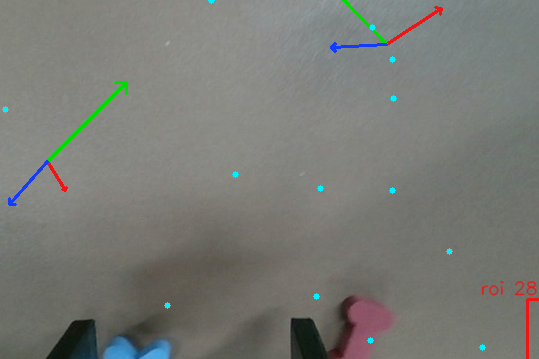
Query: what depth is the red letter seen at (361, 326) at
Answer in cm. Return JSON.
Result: {"result_cm": 17.3}
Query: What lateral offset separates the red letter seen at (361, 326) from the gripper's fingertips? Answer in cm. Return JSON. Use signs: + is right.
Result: {"right_cm": 6.3}
